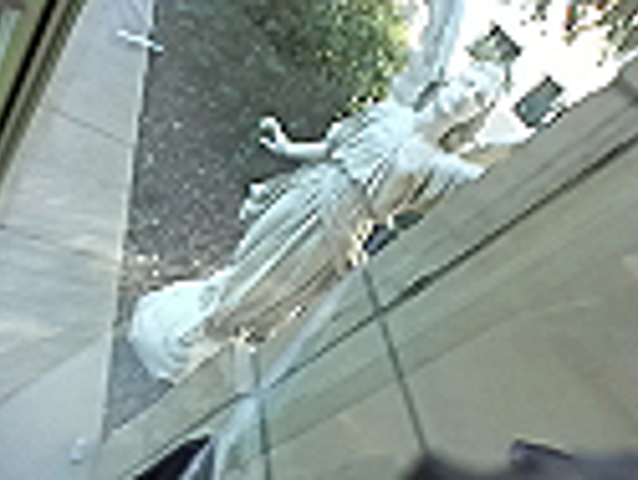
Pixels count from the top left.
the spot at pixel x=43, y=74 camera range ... 73 cm
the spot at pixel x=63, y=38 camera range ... 69 cm
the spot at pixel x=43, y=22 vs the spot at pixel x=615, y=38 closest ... the spot at pixel x=615, y=38
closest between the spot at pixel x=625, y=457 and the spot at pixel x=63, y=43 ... the spot at pixel x=625, y=457
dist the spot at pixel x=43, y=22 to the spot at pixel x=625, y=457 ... 84 cm
